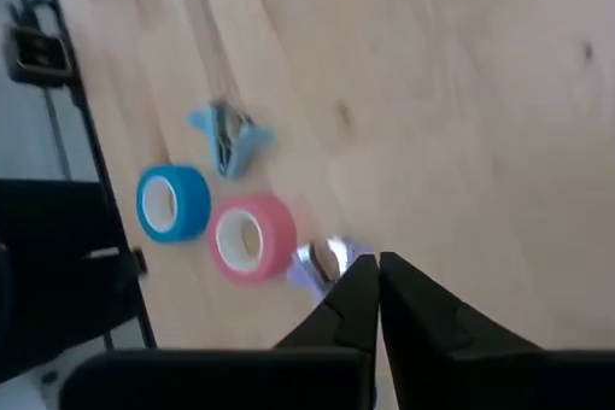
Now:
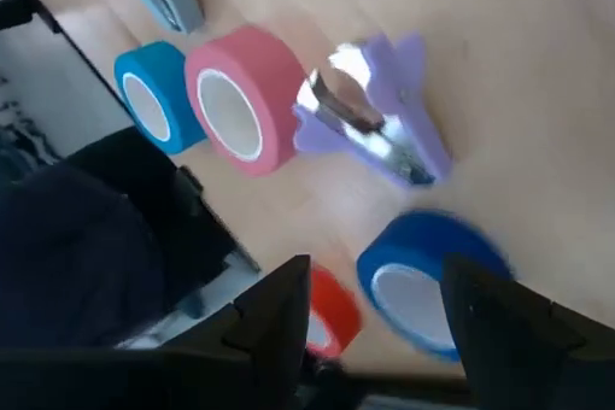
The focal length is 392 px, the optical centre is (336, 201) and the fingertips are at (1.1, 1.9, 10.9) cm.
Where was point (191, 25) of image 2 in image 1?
[233, 177]
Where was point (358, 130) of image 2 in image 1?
[323, 280]
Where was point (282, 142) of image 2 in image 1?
[270, 270]
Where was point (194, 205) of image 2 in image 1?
[122, 282]
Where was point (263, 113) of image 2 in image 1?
[269, 250]
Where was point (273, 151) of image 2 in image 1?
[262, 272]
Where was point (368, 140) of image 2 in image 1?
[328, 288]
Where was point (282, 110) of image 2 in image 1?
[280, 252]
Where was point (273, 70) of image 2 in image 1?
[283, 228]
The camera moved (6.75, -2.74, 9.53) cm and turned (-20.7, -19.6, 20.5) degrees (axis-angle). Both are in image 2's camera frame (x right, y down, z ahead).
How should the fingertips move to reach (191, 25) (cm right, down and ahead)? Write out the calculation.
In image 1: (233, 177)
Lens distortion: small
With the camera's turn undone = (233, 177) rotated by (20.7, 19.6, -20.5) degrees = (337, 47)
Parallax in x = 337 - 191 = 146 px
Pixels from centre = 337 - 336 = 1 px
Depth = (focal length * move right - pixels from centre * move ahead) / parallax = (392 * 6.75 - 1 * 9.53) / 146 = (2646 - 9.53) / 146 = 2636.47 / 146 = 18.1 cm
Right of the camera = (x - centre x) * depth / focal length = (191 - 336) * 18.1 / 392 = -6.7 cm
Down from the camera = (y - centre y) * depth / focal length = (25 - 201) * 18.1 / 392 = -8.1 cm
From the fingertips = (right, down, depth) - fingertips = (-6.7, -8.1, 18.1) - (1.1, 1.9, 10.9) = (-7.8, -10.0, 7.2) cm
If I closed now, would that point be between the fingertips? no
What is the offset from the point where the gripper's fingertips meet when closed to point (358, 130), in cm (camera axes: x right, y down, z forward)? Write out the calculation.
In image 1: (323, 280)
Lens distortion: small
With the camera's turn undone = (323, 280) rotated by (20.7, 19.6, -20.5) degrees = (464, 113)
Parallax in x = 464 - 358 = 106 px
Pixels from centre = 464 - 336 = 128 px
Depth = (focal length * move right - pixels from centre * move ahead) / parallax = (392 * 6.75 - 128 * 9.53) / 106 = (2646 - 1219.84) / 106 = 1426.16 / 106 = 13.5 cm
Right of the camera = (x - centre x) * depth / focal length = (358 - 336) * 13.5 / 392 = 0.8 cm
Down from the camera = (y - centre y) * depth / focal length = (130 - 201) * 13.5 / 392 = -2.4 cm
From the fingertips = (right, down, depth) - fingertips = (0.8, -2.4, 13.5) - (1.1, 1.9, 10.9) = (-0.3, -4.3, 2.6) cm
If I closed now, would that point be between the fingertips? no
